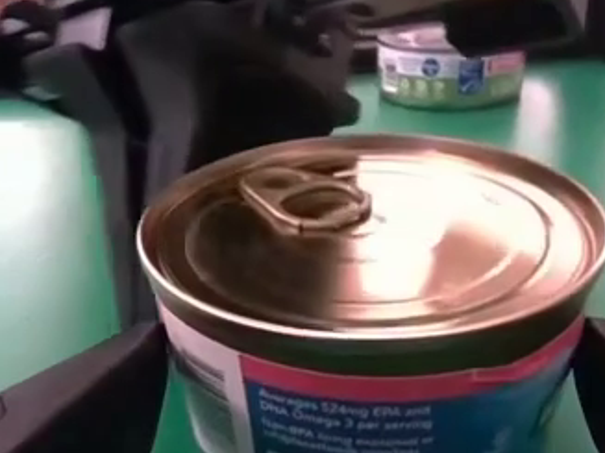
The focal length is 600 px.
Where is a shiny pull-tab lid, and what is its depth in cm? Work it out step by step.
Position in the image: (304, 202)
Edges: (243, 199), (370, 199)
Span in pixels = 370 − 243 = 127 px
Actual span ≈ 2.6 cm
Distance from the camera = focal length × actual span ÷ span in pixels = 600 × 2.6 ÷ 127 = 12.3 cm
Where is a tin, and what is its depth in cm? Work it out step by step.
Position in the image: (374, 263)
Edges: (167, 333), (580, 333)
Span in pixels = 580 − 167 = 413 px
Actual span ≈ 6.5 cm
Distance from the camera = focal length × actual span ÷ span in pixels = 600 × 6.5 ÷ 413 = 9.4 cm
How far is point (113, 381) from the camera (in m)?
0.083
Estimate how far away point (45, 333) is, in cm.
17.3
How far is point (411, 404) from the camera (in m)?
0.087
